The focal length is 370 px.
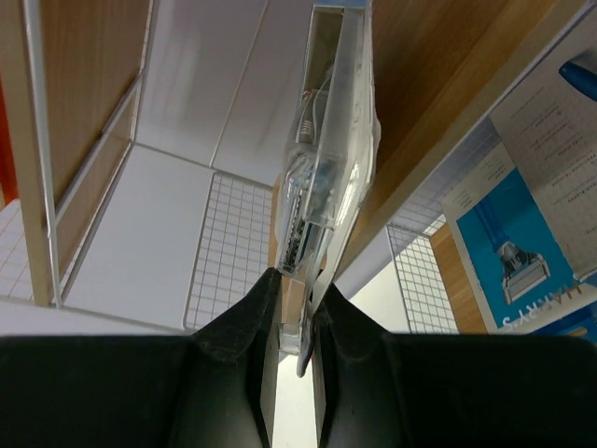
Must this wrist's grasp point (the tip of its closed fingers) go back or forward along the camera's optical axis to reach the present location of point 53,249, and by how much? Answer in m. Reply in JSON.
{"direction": "forward", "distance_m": 0.059}

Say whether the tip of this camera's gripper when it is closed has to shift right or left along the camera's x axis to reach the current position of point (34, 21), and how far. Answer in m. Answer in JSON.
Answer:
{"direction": "left", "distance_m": 0.084}

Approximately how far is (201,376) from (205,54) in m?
0.336

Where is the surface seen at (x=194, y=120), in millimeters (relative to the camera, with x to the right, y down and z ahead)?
(-105, -104, 376)

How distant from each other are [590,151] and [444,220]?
225 millimetres

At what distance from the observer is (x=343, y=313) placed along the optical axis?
9.3 cm

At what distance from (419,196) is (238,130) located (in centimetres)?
23.0

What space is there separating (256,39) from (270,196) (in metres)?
0.169

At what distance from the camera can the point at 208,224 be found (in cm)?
36.5

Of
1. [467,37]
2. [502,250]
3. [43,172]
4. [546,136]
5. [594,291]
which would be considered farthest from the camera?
[502,250]

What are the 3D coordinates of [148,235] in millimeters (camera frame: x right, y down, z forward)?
(-133, 12, 329)

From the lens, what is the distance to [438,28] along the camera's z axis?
0.165 m

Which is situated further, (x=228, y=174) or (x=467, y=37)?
(x=228, y=174)

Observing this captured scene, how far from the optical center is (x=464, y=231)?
1.315 feet

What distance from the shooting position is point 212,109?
366 millimetres

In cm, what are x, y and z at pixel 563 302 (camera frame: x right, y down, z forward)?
(20.8, 6.2, 28.2)

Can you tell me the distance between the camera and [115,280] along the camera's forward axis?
0.953 feet

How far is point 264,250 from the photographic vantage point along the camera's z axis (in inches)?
14.65

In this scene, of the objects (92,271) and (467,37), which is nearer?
(467,37)

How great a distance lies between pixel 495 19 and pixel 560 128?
0.203m

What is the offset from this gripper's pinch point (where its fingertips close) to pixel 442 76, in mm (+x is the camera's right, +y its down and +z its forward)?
(65, -81, 5)

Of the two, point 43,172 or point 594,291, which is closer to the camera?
point 43,172

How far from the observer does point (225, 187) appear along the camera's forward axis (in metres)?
0.405

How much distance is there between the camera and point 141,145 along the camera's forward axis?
15.38 inches

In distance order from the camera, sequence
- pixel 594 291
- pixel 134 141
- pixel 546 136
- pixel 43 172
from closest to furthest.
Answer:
1. pixel 43 172
2. pixel 594 291
3. pixel 546 136
4. pixel 134 141

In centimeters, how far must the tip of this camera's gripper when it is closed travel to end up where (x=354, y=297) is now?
54.8
